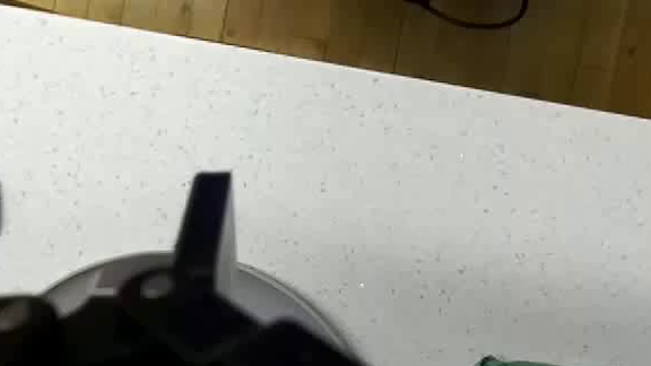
[INFO] which farther pixel column 390, row 264 or pixel column 475, row 17: Pixel column 475, row 17
[INFO] 3D distance between pixel column 241, row 144 and pixel column 390, row 264: 12.0 cm
[INFO] d(pixel column 37, row 228, pixel column 104, row 129): 7.9 cm
[INFO] distance pixel column 407, row 199 to pixel column 200, row 167: 13.1 cm
